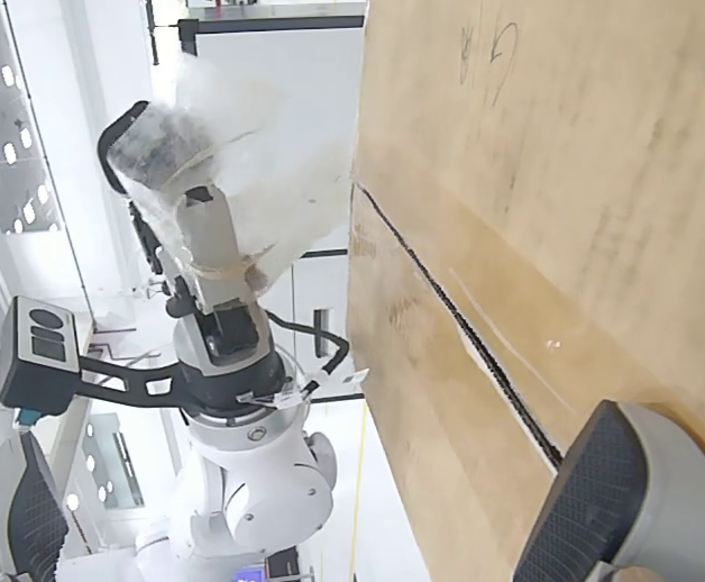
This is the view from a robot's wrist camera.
<question>Which one's nearer, point x=392, y=82 or point x=350, y=48?</question>
<answer>point x=392, y=82</answer>
<question>Distance from camera: which is greater, point x=639, y=376 or point x=246, y=290?</question>
<answer>point x=246, y=290</answer>
<question>Give me the difference in range between point x=396, y=23 and point x=439, y=417, the first being farther.</question>
<answer>3.6 centimetres</answer>
